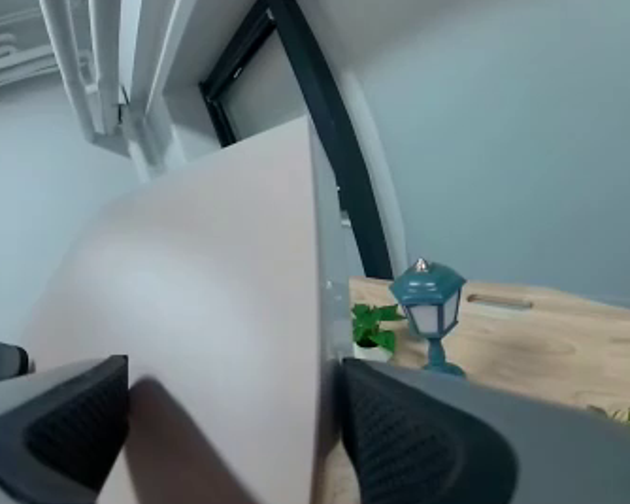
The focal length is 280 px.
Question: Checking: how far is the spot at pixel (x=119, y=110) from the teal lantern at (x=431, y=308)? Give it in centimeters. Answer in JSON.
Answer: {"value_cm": 233.5}

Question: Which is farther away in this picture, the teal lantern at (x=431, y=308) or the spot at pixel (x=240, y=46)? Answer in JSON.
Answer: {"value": "spot at pixel (x=240, y=46)"}

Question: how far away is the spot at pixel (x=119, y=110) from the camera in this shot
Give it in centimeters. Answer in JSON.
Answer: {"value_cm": 162.6}

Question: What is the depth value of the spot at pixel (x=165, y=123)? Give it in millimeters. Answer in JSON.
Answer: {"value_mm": 1539}

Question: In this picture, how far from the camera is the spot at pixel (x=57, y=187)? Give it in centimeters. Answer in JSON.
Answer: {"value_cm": 171.1}

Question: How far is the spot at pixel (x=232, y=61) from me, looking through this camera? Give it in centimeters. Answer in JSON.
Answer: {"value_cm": 118.2}

